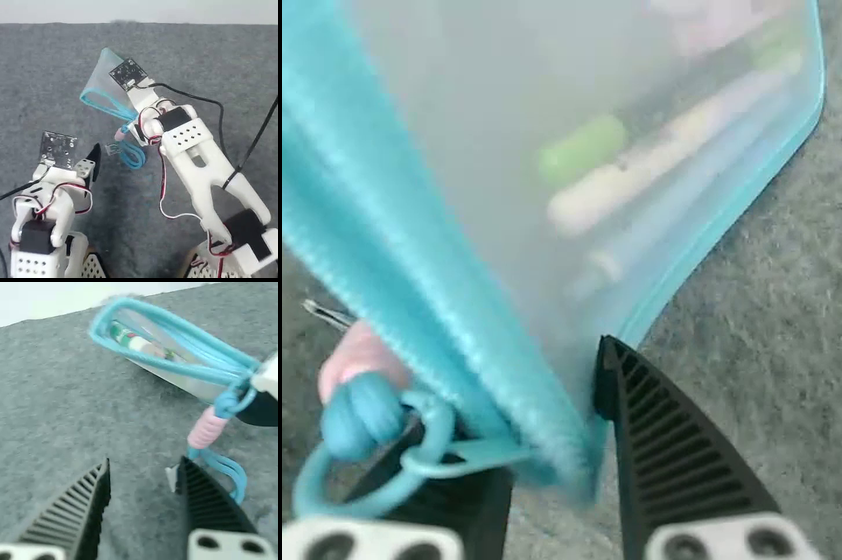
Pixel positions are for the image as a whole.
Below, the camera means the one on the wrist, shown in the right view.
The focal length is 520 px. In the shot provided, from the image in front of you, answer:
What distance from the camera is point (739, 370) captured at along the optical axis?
0.206m

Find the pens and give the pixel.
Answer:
[618, 186]

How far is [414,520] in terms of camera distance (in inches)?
3.20

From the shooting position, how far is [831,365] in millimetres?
207

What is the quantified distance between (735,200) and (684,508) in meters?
0.144

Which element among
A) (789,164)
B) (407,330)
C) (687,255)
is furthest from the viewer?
(789,164)

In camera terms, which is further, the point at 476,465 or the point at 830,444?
the point at 830,444

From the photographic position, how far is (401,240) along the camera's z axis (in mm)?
77

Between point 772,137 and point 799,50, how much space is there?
4.0 centimetres

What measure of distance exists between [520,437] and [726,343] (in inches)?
5.11

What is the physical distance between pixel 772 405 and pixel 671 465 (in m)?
0.133

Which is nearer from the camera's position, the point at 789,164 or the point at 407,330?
the point at 407,330

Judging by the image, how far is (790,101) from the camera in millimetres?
201

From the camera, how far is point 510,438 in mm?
99

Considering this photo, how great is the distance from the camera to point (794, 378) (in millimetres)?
206

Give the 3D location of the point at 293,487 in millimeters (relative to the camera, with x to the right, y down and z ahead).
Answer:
(-97, 75, 200)

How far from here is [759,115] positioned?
0.646 feet

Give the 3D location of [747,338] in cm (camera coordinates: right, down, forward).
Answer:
(7.5, 2.4, 20.6)
